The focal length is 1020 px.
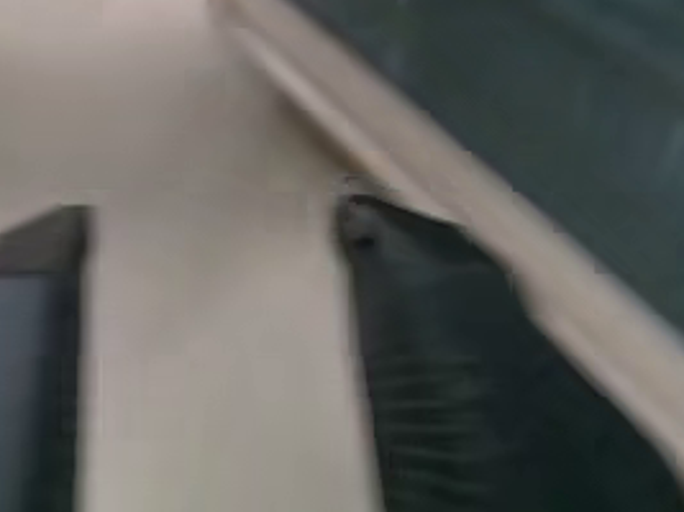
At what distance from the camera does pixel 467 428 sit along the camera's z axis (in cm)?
6.9

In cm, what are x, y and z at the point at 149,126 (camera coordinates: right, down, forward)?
(-6.5, -4.4, 33.8)

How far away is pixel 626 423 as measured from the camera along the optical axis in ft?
0.240

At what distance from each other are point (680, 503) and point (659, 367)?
184 mm

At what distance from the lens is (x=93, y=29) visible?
1.273 ft

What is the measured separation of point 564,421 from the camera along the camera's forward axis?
2.78 inches

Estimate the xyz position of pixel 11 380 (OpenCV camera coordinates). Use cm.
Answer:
(-2.3, 0.9, 6.8)

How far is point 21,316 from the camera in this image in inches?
2.89

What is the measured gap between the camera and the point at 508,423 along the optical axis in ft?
0.227

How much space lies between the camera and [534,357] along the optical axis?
7.5cm

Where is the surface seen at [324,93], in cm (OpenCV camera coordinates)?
(-0.6, -5.2, 32.4)

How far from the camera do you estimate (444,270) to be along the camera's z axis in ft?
0.273

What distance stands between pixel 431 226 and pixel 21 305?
37 mm

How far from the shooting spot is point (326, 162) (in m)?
0.330
